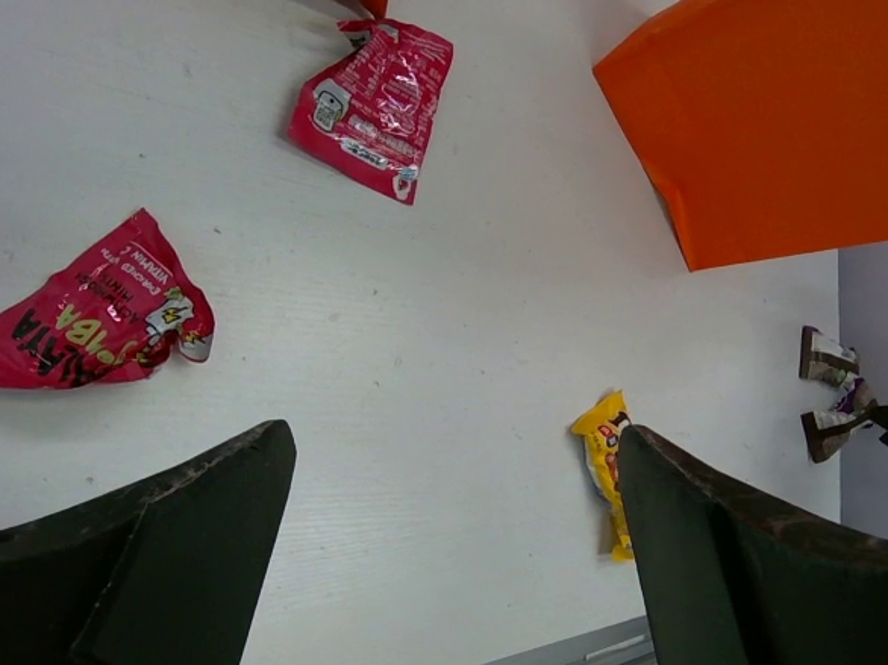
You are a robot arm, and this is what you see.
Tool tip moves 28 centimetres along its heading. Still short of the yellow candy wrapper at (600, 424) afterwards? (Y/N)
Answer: N
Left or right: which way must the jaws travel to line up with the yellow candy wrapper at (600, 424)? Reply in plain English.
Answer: The side of the gripper that the yellow candy wrapper at (600, 424) is on is the right.
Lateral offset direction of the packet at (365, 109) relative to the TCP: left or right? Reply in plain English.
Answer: To reach the packet at (365, 109), the hand has to go left.
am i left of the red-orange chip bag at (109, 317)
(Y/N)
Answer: N
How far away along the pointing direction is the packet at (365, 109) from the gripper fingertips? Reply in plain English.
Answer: The forward offset of the packet at (365, 109) from the gripper's fingertips along the gripper's axis is 25.4 centimetres.
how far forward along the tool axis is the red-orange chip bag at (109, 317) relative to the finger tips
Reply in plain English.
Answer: The forward offset of the red-orange chip bag at (109, 317) from the gripper's fingertips along the gripper's axis is 10.3 centimetres.
